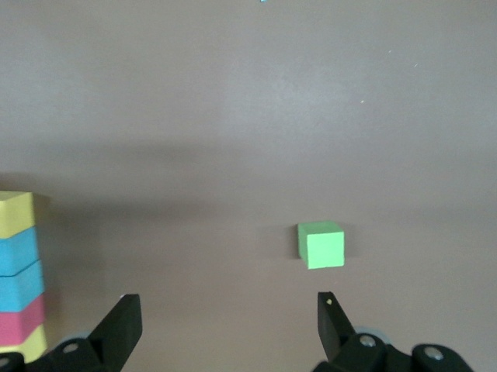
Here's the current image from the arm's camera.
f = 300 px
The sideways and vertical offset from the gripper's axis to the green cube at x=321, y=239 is 0.126 metres right and 0.059 metres down.
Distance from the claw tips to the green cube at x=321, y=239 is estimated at 0.334 metres.
